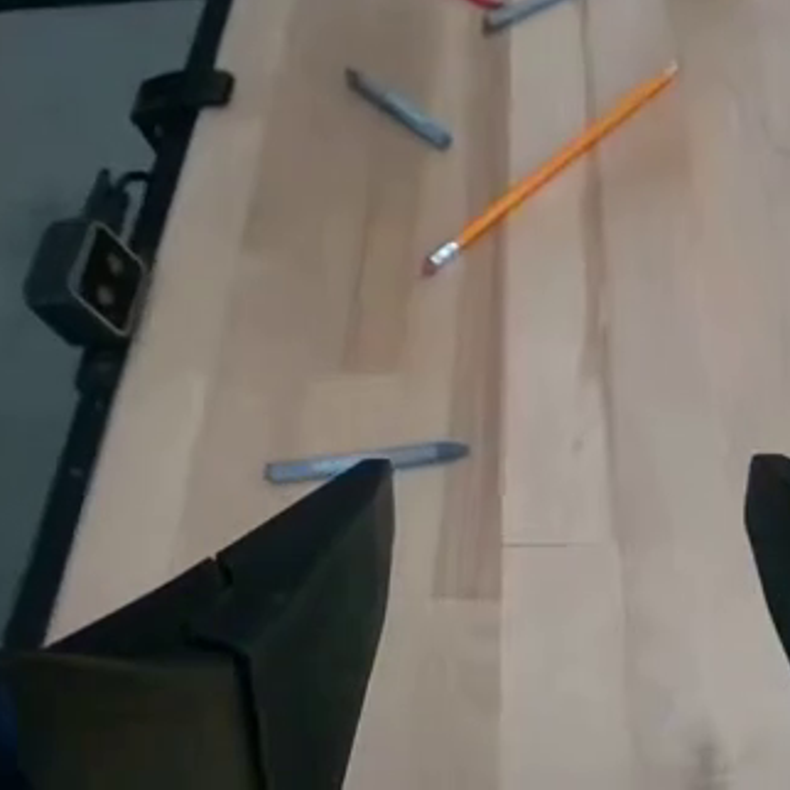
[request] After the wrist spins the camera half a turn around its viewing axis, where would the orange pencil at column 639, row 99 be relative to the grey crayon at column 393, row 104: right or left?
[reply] left
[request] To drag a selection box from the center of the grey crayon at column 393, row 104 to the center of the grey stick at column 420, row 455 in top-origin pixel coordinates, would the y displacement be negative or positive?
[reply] positive
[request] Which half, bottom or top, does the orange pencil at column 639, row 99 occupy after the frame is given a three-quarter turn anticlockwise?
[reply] bottom
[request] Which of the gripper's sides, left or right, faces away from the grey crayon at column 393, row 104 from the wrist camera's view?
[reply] right
